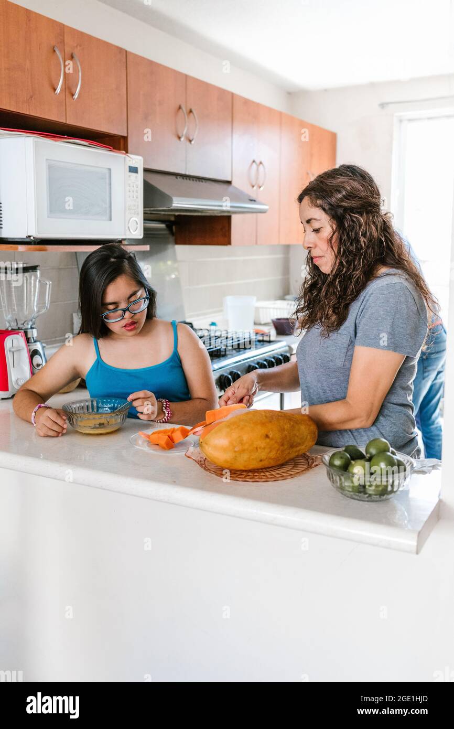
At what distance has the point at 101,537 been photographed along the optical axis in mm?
1540

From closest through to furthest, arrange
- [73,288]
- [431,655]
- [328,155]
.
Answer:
[431,655] < [73,288] < [328,155]

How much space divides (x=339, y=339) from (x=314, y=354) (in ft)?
0.29

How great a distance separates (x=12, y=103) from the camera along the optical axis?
2102 millimetres

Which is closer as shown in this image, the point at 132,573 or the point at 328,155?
the point at 132,573

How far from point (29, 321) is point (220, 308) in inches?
73.0

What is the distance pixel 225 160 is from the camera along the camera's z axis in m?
3.40

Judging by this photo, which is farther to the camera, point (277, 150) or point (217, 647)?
point (277, 150)

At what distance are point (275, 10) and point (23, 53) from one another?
4.64 ft

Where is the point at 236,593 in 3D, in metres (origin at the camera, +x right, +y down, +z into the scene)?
(0.02, 0.49, 1.41)

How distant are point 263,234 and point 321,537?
2.84 meters

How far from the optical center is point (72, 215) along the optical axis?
233 cm

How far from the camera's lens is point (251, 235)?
3.77m

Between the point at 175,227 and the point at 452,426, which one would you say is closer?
the point at 452,426

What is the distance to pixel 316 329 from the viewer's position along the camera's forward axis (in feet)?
5.38

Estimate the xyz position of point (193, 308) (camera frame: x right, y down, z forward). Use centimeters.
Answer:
(-20, -34, 399)

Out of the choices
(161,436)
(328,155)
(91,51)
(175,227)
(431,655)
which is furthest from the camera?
(328,155)

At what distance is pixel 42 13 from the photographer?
2.75 metres

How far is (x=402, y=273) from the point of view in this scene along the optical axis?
4.90ft

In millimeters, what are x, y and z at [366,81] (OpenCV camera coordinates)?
(954, -1931, 4453)

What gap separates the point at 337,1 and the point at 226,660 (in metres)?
2.77

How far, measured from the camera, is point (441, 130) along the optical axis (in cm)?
446

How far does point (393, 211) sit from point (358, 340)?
3.49m
